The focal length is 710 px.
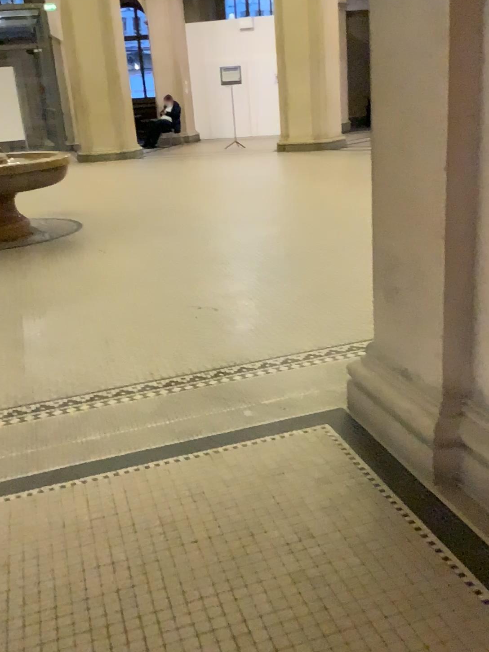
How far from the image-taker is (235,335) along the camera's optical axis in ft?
13.6

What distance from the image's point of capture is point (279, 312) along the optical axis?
446 cm

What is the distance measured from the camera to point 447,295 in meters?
2.40

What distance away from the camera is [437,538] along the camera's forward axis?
218 cm

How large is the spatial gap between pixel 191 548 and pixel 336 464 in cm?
70

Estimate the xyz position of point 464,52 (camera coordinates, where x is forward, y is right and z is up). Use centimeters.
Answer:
(213, 66, 82)

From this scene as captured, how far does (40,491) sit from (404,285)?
60.8 inches

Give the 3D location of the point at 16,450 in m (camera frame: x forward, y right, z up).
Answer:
(2.98, -0.94, -0.52)

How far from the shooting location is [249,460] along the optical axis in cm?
276

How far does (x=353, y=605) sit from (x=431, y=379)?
3.03 feet

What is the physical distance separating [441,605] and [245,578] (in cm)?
55

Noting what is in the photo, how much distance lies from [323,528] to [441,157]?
48.9 inches

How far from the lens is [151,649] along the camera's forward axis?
184 cm

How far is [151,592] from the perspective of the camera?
206cm

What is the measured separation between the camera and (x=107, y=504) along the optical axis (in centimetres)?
253

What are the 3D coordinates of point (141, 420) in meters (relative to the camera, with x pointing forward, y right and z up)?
(3.18, -0.46, -0.42)

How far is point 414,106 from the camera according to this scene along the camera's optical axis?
92.0 inches
